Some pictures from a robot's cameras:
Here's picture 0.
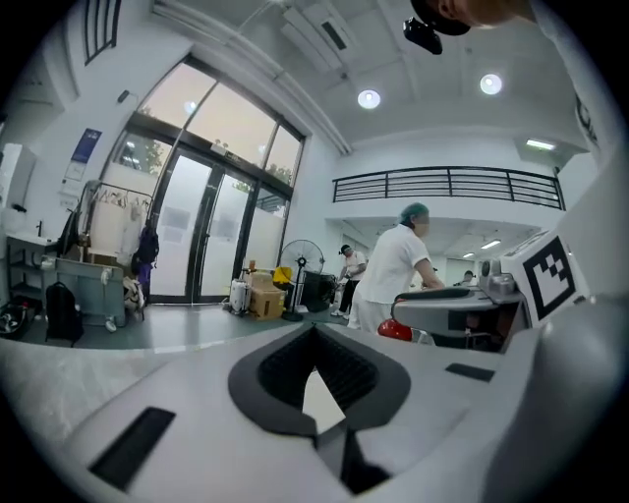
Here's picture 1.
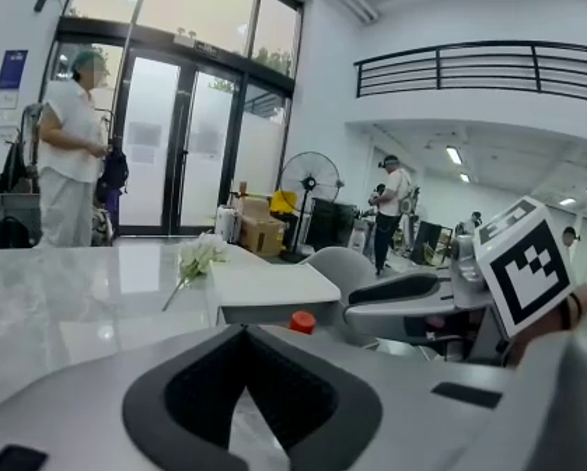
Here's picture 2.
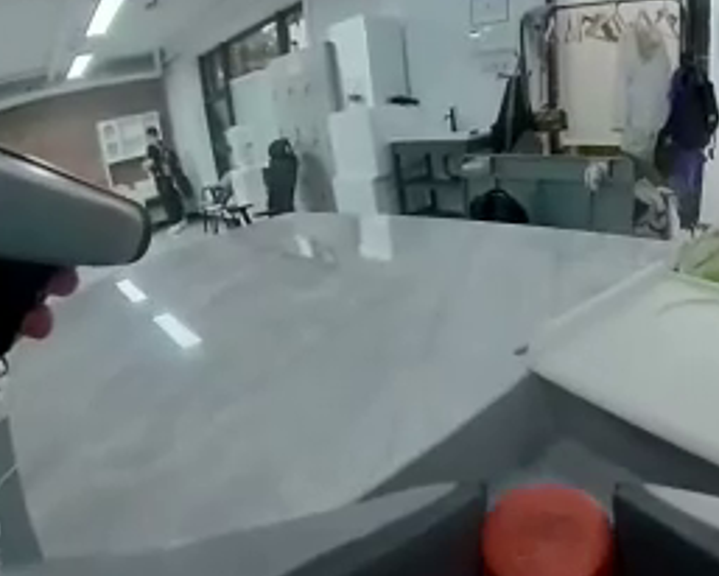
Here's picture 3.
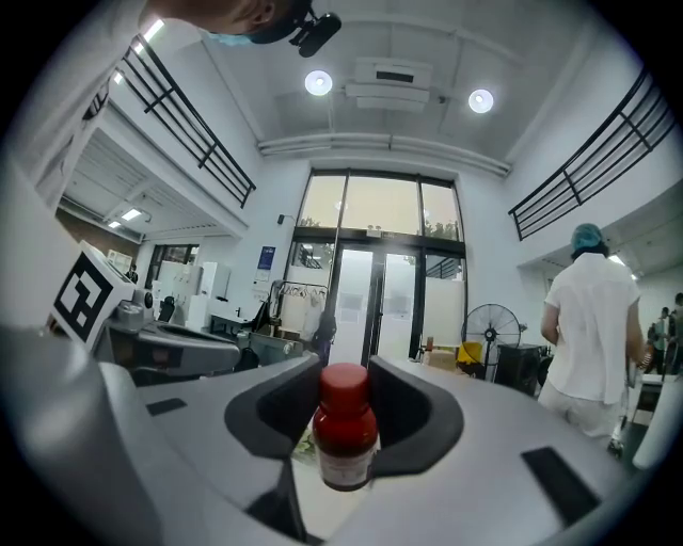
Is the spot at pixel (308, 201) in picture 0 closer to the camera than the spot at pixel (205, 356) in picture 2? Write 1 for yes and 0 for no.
0
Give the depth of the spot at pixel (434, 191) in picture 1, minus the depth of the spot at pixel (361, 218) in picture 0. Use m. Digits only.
2.09
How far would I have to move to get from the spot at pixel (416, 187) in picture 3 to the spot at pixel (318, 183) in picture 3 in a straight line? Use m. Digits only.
2.33
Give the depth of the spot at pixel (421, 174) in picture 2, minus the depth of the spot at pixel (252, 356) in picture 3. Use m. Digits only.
1.42
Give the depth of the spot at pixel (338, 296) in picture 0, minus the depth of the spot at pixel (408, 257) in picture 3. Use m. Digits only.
1.02
